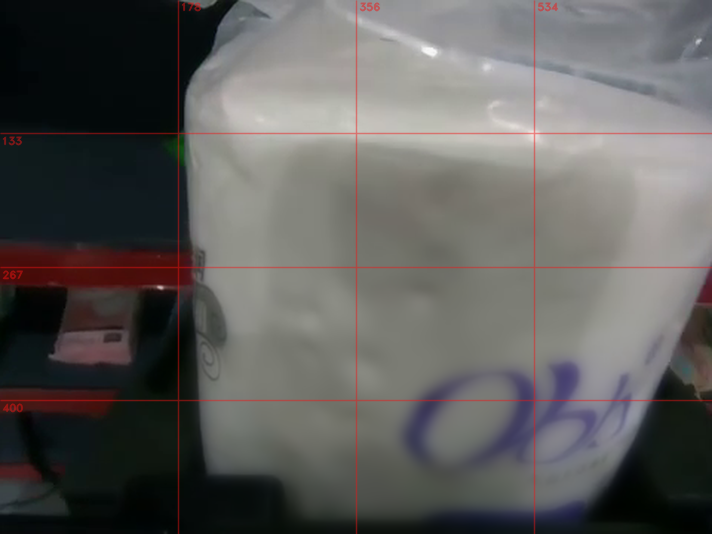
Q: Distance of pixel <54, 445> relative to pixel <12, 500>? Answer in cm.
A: 14.9
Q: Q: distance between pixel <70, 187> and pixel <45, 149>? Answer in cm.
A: 6.2
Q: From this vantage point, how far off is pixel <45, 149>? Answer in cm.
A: 47.3
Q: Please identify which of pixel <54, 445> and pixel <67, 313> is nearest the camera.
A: pixel <67, 313>
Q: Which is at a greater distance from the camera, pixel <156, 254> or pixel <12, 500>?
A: pixel <12, 500>
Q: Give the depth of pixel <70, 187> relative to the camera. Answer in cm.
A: 45.0
